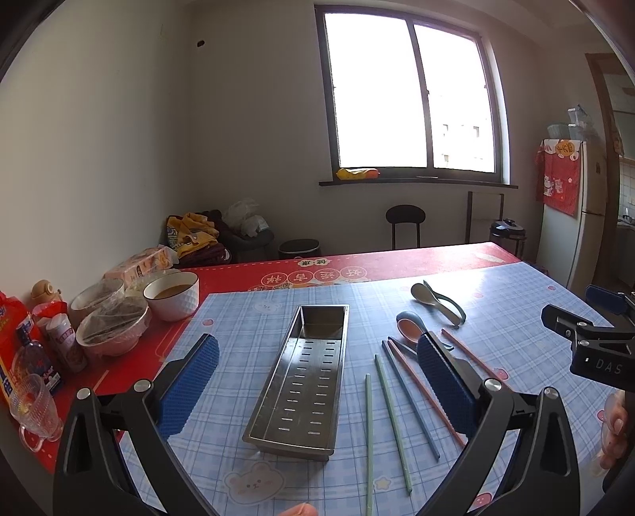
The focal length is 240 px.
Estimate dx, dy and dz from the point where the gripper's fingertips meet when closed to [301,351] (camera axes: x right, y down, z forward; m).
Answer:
(-0.023, 0.111, 0.261)

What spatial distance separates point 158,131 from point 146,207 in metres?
0.403

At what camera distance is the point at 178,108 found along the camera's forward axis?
1.034m

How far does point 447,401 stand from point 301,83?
5.222 feet

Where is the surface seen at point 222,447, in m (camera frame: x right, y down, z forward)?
(-0.114, 0.224, 0.221)

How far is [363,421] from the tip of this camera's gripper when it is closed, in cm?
21.0

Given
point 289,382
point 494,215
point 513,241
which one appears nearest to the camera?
point 289,382

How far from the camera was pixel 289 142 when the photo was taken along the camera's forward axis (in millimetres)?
1306

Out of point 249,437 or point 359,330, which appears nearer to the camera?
point 249,437

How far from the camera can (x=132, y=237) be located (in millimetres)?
769

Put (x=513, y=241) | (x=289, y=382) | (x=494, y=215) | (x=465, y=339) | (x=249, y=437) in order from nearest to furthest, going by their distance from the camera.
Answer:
1. (x=249, y=437)
2. (x=289, y=382)
3. (x=465, y=339)
4. (x=513, y=241)
5. (x=494, y=215)

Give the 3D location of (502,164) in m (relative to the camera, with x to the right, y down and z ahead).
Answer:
(1.493, -0.800, 1.409)

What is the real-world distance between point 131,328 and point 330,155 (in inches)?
51.95

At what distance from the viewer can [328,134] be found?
1300 millimetres

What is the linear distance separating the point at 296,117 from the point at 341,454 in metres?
1.506

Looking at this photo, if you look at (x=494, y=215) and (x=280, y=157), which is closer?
(x=280, y=157)

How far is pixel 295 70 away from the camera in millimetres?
1140

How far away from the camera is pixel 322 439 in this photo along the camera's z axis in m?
0.235

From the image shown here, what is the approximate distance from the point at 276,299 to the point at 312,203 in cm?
97.7

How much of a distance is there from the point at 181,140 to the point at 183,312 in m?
1.152

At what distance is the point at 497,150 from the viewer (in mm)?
1386

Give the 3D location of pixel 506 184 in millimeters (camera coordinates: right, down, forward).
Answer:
(1454, -607, 1365)

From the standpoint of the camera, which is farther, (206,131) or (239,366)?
(206,131)

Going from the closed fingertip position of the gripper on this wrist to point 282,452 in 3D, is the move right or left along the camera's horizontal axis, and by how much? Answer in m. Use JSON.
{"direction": "left", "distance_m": 0.036}

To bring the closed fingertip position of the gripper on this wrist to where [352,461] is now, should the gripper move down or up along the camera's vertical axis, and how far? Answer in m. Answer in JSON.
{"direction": "down", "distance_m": 0.182}

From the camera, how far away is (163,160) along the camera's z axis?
96.8 centimetres

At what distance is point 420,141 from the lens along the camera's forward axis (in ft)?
4.673
